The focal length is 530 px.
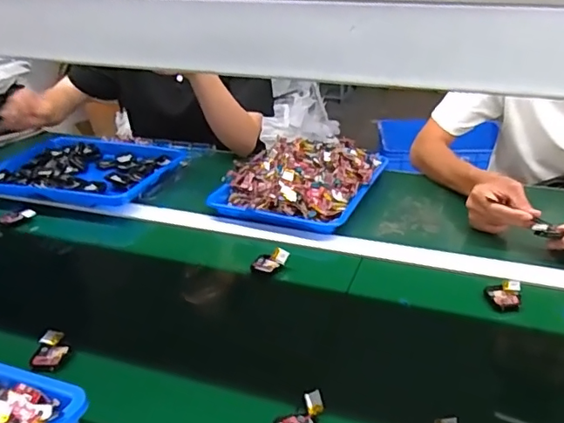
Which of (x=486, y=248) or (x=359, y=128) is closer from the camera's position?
(x=486, y=248)

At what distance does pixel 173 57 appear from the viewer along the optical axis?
31.1 centimetres

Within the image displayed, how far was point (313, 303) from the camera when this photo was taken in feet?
4.310

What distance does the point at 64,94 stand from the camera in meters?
1.178

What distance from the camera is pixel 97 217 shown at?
93.0 centimetres

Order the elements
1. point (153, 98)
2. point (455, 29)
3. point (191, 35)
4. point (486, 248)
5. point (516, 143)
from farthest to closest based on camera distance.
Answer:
point (153, 98) → point (516, 143) → point (486, 248) → point (191, 35) → point (455, 29)

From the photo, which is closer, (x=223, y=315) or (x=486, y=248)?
(x=486, y=248)

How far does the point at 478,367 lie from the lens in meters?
1.023

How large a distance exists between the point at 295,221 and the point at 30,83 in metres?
0.770

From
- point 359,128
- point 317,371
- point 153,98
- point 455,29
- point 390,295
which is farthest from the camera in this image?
point 359,128

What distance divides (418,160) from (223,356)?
716mm

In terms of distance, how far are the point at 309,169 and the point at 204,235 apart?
0.826 ft

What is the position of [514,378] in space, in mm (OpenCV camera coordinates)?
(469, 335, 1025)

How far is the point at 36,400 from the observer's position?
0.482 meters

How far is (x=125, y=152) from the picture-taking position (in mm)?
1067

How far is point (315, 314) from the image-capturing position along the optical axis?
1.311 meters

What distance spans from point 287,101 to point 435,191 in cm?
85.0

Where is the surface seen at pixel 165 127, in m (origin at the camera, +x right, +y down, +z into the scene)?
(-0.263, -0.189, 1.218)

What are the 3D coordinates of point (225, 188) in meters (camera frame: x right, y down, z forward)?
(-0.097, -0.039, 0.919)

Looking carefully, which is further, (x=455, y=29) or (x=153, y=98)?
(x=153, y=98)

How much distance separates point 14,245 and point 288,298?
0.677 m

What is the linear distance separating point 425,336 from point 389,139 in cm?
117.3

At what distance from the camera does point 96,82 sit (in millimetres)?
1244
